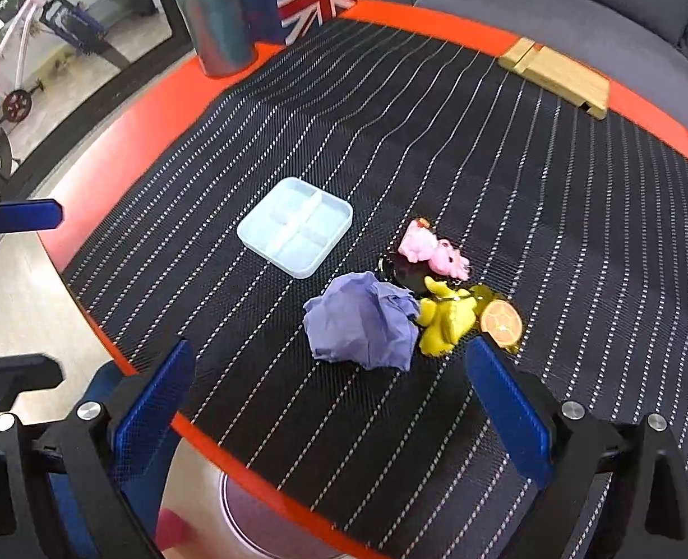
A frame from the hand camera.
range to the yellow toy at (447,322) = 16.5 centimeters
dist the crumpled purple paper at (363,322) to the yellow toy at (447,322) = 4.4 centimeters
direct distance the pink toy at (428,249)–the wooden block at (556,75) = 27.0 centimeters
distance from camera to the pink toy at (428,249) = 18.5 centimeters
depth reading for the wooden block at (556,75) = 26.1 centimeters
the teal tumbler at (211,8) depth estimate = 24.1 centimeters
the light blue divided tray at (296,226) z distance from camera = 20.8 centimeters
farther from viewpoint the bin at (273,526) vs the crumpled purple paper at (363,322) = the bin
